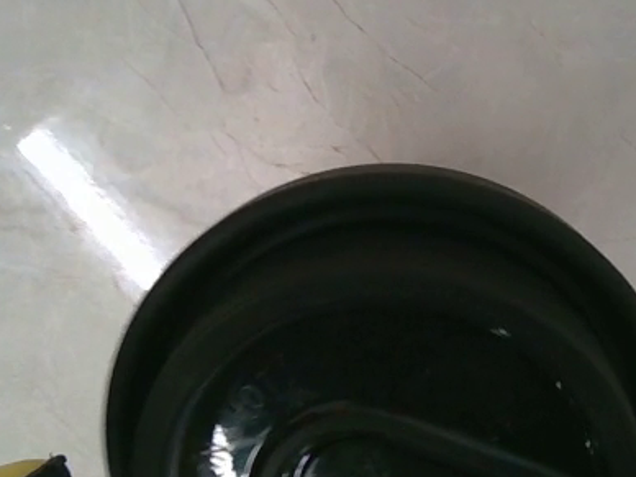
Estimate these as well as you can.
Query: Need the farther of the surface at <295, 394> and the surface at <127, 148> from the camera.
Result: The surface at <127, 148>.
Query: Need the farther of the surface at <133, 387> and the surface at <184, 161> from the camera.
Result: The surface at <184, 161>.
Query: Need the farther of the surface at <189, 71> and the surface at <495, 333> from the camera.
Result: The surface at <189, 71>.
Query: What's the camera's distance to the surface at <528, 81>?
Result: 18.4cm.
